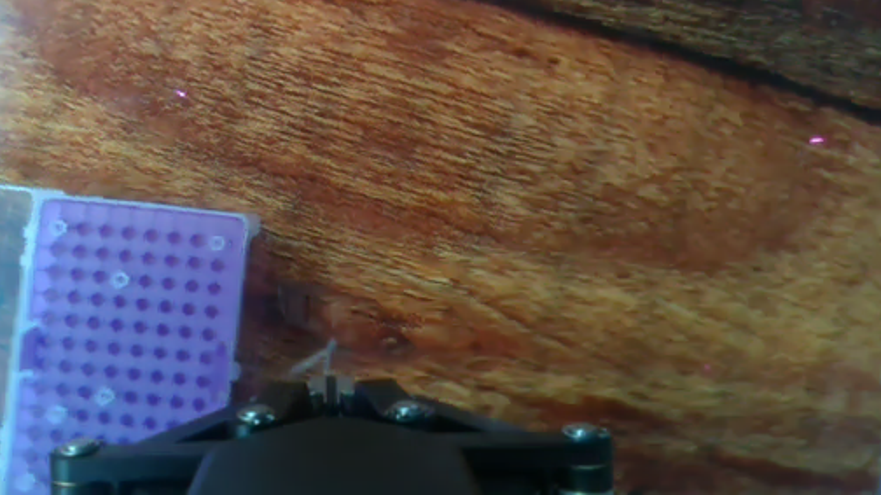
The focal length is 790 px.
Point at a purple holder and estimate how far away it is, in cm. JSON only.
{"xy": [133, 305], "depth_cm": 30.5}
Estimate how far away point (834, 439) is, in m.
0.339
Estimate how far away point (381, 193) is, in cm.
34.9
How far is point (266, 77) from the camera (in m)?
0.352
